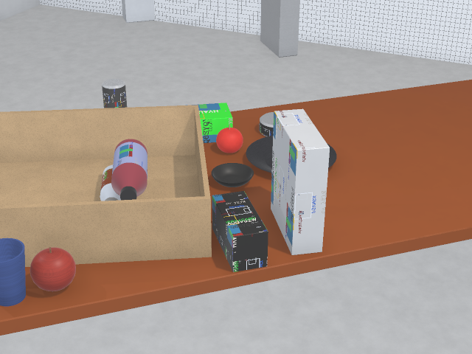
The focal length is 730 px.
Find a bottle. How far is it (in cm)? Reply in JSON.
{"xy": [130, 169], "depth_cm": 135.5}
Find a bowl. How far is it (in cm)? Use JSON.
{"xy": [232, 174], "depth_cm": 154.8}
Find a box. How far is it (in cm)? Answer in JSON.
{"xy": [240, 231], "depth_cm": 123.2}
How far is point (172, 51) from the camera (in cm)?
416.3
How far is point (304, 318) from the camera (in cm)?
213.7
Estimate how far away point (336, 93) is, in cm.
363.7
